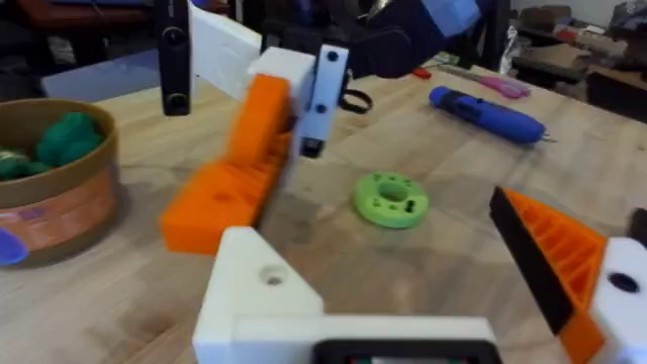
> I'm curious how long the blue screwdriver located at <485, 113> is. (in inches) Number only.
8
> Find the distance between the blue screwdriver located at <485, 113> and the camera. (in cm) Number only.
63
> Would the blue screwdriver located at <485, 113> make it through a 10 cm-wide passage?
yep
